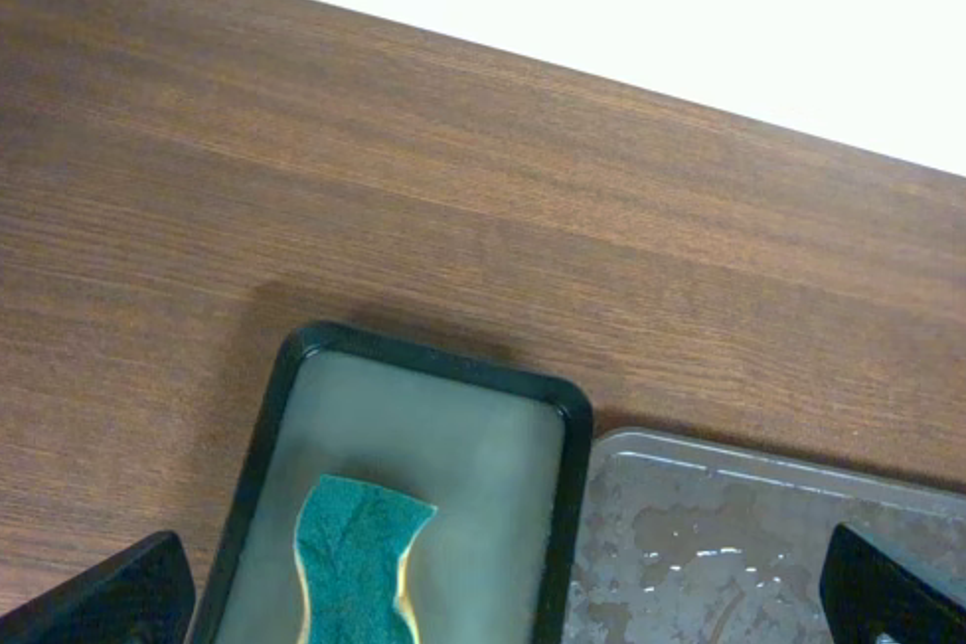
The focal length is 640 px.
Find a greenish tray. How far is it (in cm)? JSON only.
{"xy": [514, 643], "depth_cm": 37.0}
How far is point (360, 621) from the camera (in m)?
0.33
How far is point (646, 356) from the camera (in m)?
0.46
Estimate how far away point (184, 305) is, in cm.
39.6
